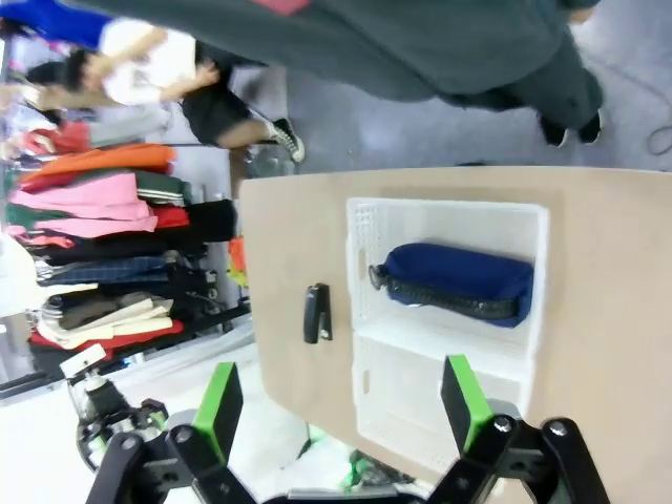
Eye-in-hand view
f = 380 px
**Question:** Is the distance from the camera to the surface at column 230, row 177 greater than the distance to the surface at column 391, row 234?
A: No B: Yes
**Answer:** B

**Question:** Is the distance from the camera to the surface at column 635, row 432 greater than the distance to the surface at column 48, row 269?
A: Yes B: No
**Answer:** B

**Question:** Is the distance from the camera to the surface at column 550, row 213 greater than the distance to the surface at column 33, row 303?
A: Yes B: No
**Answer:** B

**Question:** Say whether the surface at column 593, row 406 is located less than 900 millimetres from the camera that shot this.
A: No B: Yes
**Answer:** B

